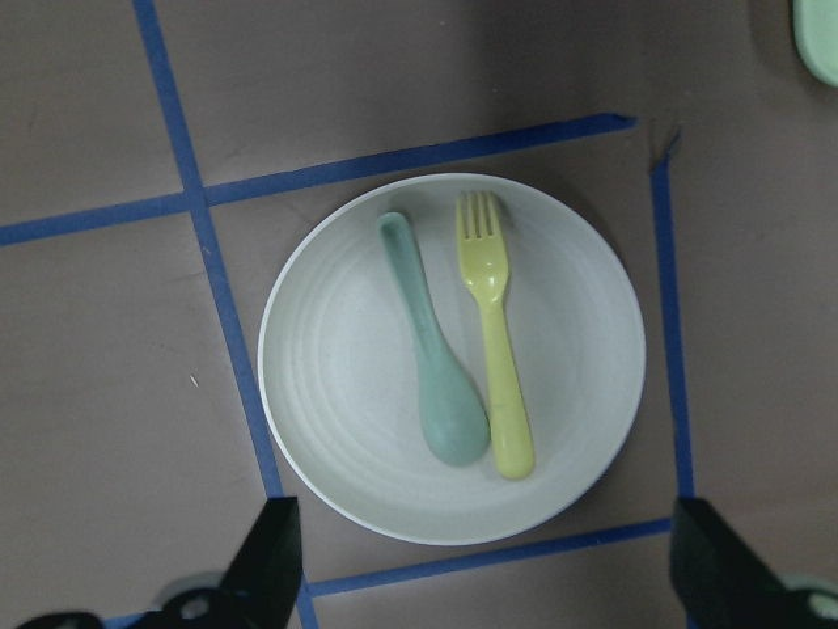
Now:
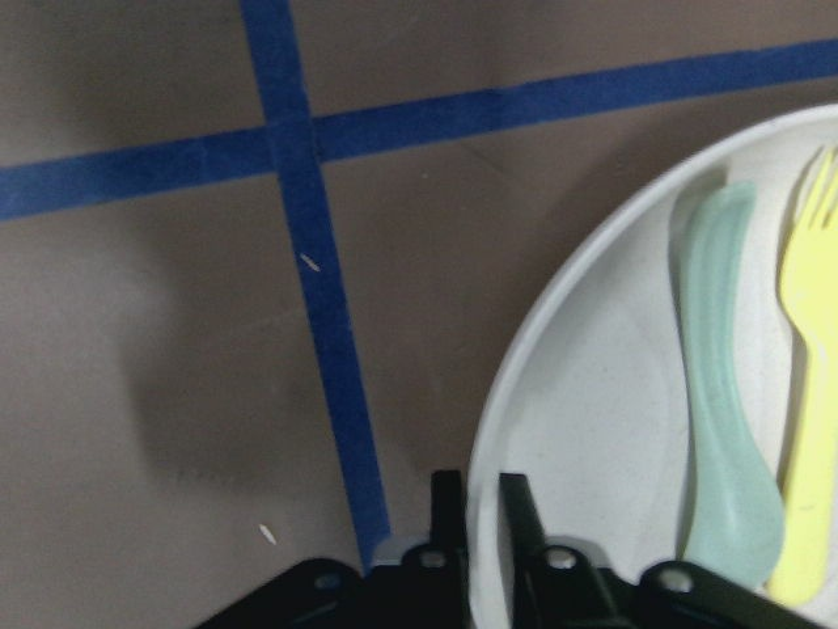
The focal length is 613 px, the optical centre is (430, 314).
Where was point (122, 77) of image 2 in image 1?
[125, 171]
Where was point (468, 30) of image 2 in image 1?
[275, 143]
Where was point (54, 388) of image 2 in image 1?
[99, 304]
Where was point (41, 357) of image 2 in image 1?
[94, 289]
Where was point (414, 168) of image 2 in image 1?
[255, 207]
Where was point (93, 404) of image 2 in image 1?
[114, 312]
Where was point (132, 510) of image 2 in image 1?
[131, 367]
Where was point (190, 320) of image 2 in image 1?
[155, 276]
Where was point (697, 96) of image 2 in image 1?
[409, 168]
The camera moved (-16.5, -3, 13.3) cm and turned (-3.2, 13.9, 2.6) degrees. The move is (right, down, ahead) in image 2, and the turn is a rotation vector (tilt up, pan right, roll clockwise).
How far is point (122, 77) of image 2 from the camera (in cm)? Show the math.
Match in image 1: (125, 171)
Lens distortion: small
Corrected for the turn = (125, 171) rotated by (3.2, -13.9, -2.6) degrees = (-107, 126)
Shift in x = -107 − 122 = -229 px
Pixels from centre = -107 − 430 = -537 px
Depth = (focal length × move right − pixels from centre × move ahead) ÷ shift = (613 × (-16.5) − (-537) × 13.3) ÷ (-229) = (-10114.5 − (-7142.1)) ÷ (-229) = -2972.4 ÷ (-229) = 13.0 cm
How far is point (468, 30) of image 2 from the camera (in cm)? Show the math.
Match in image 1: (275, 143)
Lens distortion: small
Corrected for the turn = (275, 143) rotated by (3.2, -13.9, -2.6) degrees = (88, 98)
Shift in x = 88 − 468 = -380 px
Pixels from centre = 88 − 430 = -342 px
Depth = (focal length × move right − pixels from centre × move ahead) ÷ shift = (613 × (-16.5) − (-342) × 13.3) ÷ (-380) = (-10114.5 − (-4548.6)) ÷ (-380) = -5565.9 ÷ (-380) = 14.6 cm
